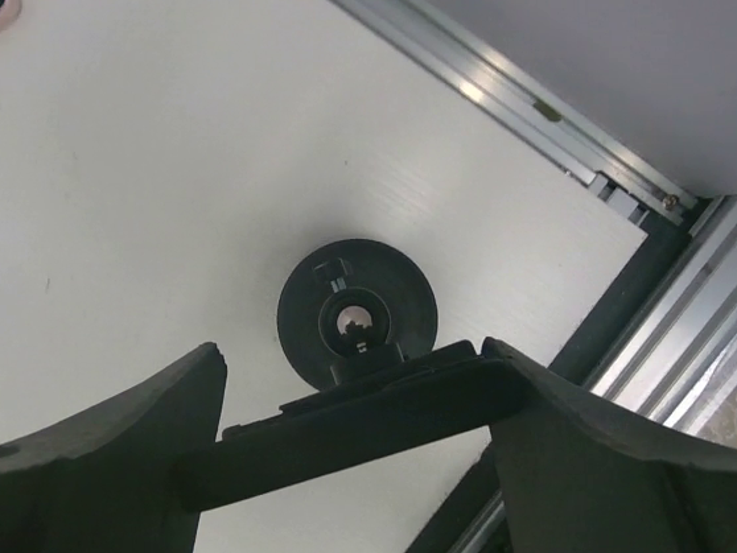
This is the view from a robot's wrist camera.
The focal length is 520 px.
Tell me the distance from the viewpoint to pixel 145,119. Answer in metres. 0.367m
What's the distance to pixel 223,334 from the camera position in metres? 0.384m
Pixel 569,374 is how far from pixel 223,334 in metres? 0.265m
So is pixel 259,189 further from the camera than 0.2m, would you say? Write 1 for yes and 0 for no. 1
